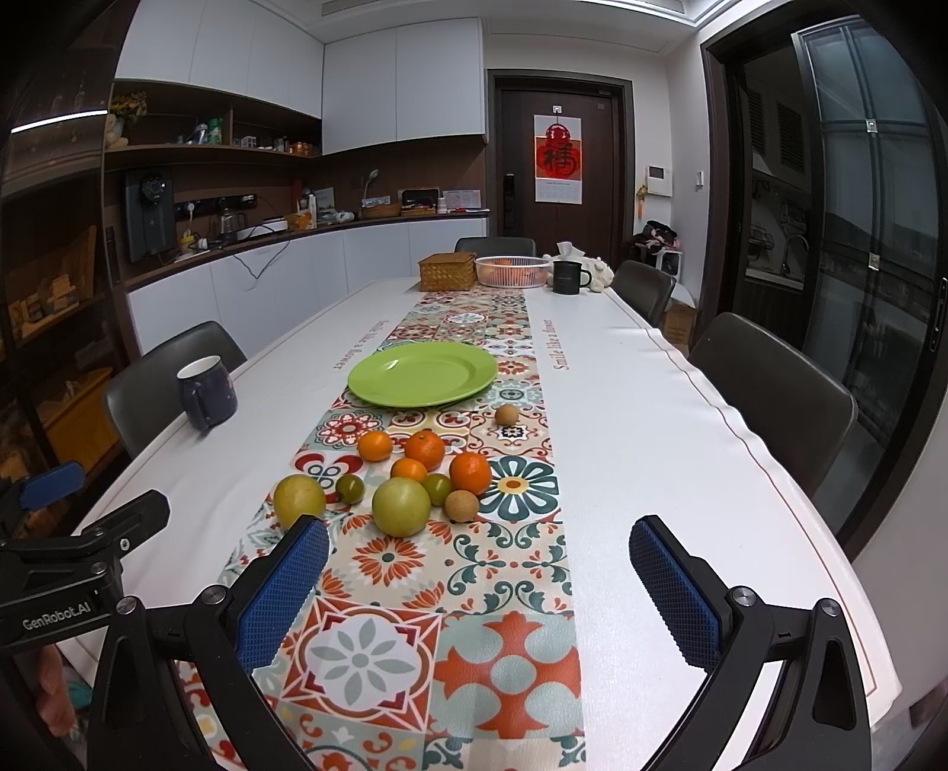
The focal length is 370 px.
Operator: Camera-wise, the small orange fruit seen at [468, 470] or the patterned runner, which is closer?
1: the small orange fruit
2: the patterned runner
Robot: 2
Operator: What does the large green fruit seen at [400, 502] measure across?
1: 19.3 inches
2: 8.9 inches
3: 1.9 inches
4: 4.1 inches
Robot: 3
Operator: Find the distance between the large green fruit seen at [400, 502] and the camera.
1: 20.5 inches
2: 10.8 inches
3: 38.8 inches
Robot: 2
